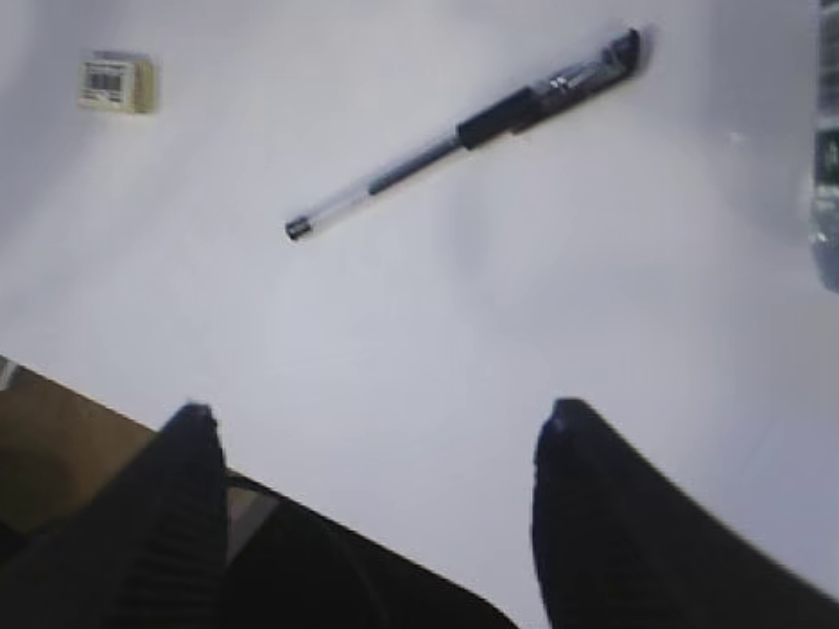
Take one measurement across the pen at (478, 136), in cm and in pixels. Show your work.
Real size ≈ 14.9 cm
Opposite edges: (292, 239), (641, 47)
Apparent size = √((641 - 292)² + (239 - 47)²) = 398 px
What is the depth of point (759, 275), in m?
0.276
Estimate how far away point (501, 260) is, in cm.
31.5
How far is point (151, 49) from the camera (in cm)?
38.6
